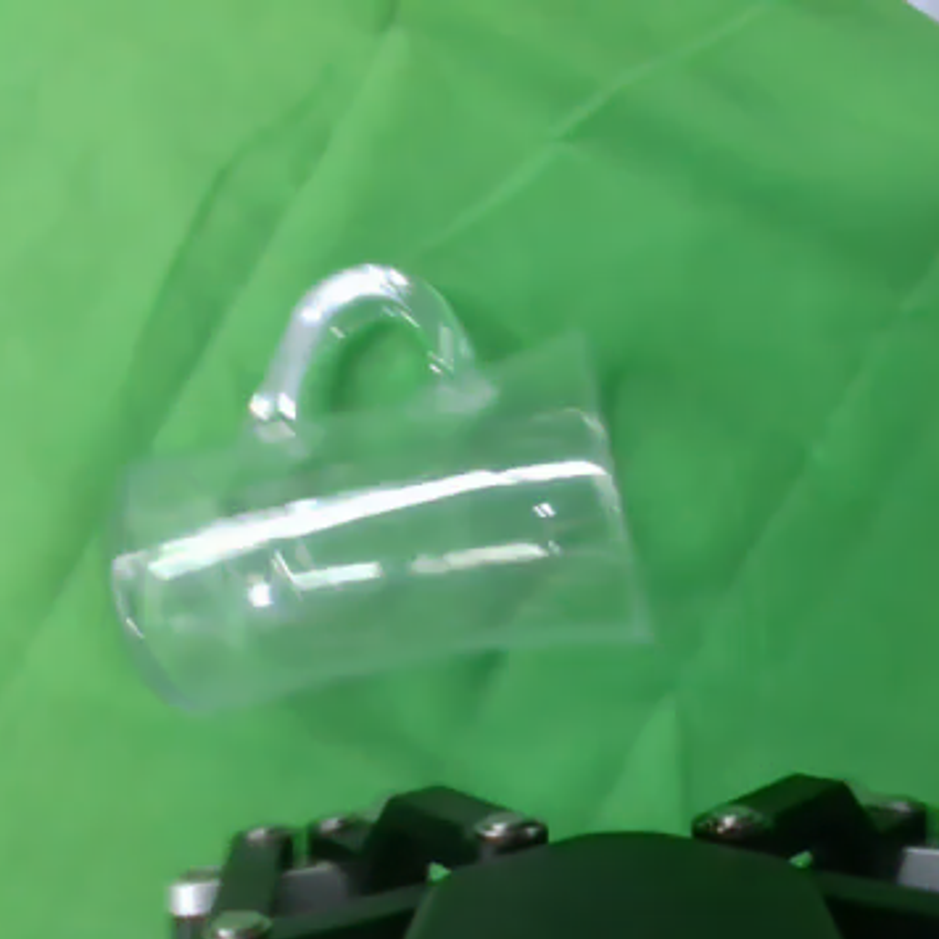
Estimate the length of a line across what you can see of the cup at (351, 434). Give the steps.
True span ≈ 11.7 cm
Endpoints: (327, 283), (389, 666)
Span in the image = √((389 - 327)² + (666 - 283)²) = 388 px
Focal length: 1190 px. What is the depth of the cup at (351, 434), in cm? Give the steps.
Depth = focal length · true span / span in the image = 1190 · 11.7 / 388 = 35.9 cm
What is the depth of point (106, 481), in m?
0.352
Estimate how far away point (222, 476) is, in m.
0.352
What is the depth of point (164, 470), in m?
0.353
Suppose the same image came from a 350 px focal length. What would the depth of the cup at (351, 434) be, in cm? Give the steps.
Depth = focal length · true span / span in the image = 350 · 11.7 / 388 = 10.6 cm
